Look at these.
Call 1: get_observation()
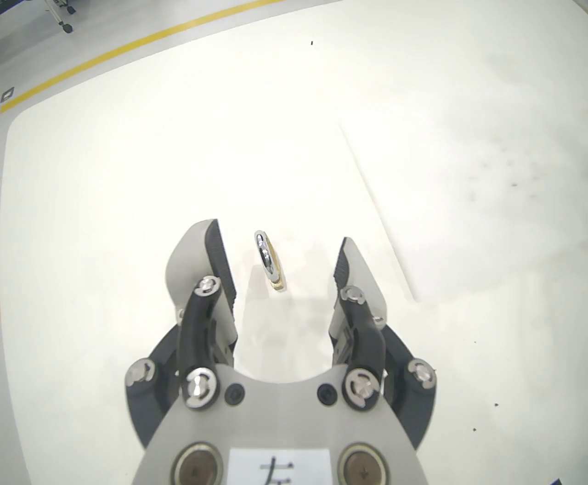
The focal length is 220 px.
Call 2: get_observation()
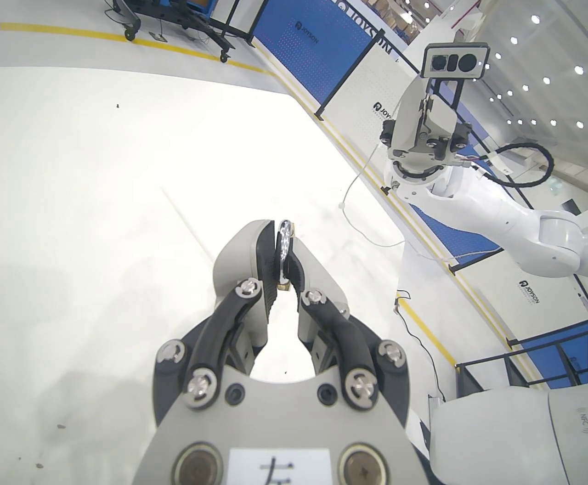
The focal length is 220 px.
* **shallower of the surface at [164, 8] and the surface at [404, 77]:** The surface at [164, 8]
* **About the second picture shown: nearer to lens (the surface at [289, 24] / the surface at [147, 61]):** The surface at [147, 61]
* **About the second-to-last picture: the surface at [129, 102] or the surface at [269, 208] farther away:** The surface at [129, 102]
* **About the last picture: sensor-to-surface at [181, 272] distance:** 0.219 m
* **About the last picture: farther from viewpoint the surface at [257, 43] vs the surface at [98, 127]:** The surface at [257, 43]
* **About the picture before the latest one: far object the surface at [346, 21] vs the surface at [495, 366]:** The surface at [346, 21]
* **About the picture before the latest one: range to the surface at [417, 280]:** 0.194 m
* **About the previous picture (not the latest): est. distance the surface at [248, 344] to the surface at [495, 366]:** 0.215 m
